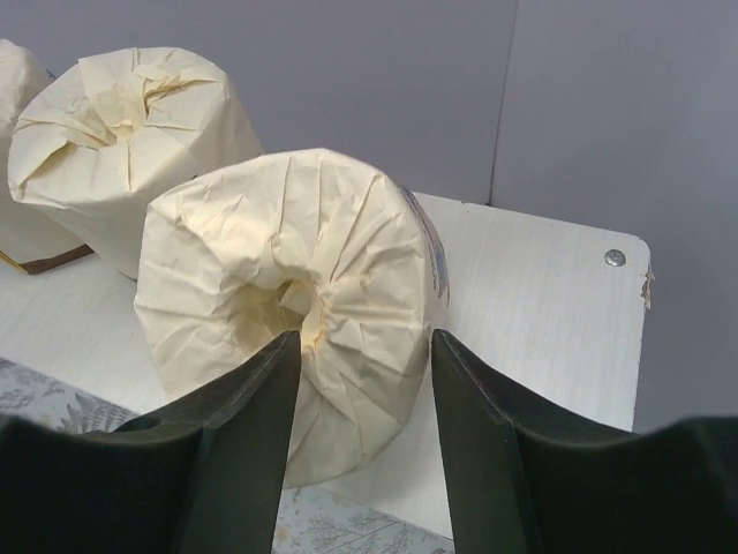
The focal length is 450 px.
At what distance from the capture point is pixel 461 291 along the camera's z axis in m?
0.277

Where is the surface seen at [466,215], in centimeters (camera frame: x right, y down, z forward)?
(6.5, -4.5, 30.3)

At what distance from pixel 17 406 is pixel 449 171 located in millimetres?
725

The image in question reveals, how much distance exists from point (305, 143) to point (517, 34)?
0.854 feet

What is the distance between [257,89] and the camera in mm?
470

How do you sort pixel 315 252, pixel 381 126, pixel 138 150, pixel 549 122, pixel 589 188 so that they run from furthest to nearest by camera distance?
pixel 381 126 > pixel 549 122 > pixel 589 188 > pixel 138 150 > pixel 315 252

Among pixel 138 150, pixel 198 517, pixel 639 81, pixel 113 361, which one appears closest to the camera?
pixel 198 517

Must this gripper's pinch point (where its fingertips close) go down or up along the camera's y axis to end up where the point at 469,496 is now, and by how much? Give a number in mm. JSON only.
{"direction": "down", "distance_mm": 25}

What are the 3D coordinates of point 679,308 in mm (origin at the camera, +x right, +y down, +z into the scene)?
(237, 20, 342)

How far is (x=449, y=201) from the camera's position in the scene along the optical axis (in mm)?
310

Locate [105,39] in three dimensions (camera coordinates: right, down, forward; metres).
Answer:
(-0.234, -0.215, 0.398)

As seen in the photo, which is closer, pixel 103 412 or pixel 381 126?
pixel 381 126

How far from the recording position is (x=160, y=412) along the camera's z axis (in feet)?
0.266

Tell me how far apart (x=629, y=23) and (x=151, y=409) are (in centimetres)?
40.0

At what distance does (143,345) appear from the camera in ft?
0.950

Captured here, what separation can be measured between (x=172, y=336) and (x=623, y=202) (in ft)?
1.204

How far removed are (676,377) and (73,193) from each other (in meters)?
0.443

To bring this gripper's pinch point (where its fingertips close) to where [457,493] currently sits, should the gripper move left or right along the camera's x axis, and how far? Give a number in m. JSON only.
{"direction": "right", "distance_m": 0.022}

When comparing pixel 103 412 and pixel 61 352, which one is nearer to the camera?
pixel 61 352

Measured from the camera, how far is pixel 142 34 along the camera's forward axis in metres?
0.400

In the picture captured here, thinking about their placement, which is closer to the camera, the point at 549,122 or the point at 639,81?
the point at 639,81

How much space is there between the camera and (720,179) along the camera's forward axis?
0.886 ft

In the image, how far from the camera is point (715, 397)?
1.095 ft

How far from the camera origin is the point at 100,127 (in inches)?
8.87

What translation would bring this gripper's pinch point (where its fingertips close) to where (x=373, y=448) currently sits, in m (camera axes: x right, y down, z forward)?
(0.003, 0.037, 0.004)

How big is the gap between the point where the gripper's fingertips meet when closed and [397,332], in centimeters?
1.2

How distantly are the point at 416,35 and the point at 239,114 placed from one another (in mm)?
297
